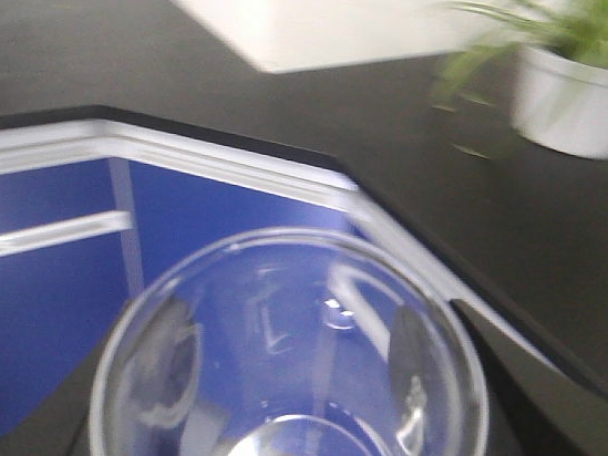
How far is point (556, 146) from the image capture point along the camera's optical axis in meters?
0.842

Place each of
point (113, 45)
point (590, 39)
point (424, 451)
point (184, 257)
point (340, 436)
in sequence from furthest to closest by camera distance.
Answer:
point (113, 45)
point (184, 257)
point (590, 39)
point (340, 436)
point (424, 451)

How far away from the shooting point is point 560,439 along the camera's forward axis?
0.077m

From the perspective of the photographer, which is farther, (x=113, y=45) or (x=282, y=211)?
(x=113, y=45)

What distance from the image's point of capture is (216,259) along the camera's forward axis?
0.122m

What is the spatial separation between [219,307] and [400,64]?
1.066 m

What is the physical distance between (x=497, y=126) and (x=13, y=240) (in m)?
0.779

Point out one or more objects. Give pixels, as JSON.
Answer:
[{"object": "beaker", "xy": [289, 364]}]

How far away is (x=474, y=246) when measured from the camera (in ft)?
2.086

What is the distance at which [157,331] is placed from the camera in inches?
4.30

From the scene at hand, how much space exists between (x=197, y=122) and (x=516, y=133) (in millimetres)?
509

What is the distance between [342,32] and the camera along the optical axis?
101.9 cm

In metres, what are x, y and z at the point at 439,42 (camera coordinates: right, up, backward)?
(0.284, 0.390, -1.146)

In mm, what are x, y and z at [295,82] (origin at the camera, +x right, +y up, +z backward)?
(-16, 264, -985)

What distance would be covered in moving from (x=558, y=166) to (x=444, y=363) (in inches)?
31.20

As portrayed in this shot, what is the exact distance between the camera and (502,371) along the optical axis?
0.098 m

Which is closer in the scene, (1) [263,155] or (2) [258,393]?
(2) [258,393]

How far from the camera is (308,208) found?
0.816m
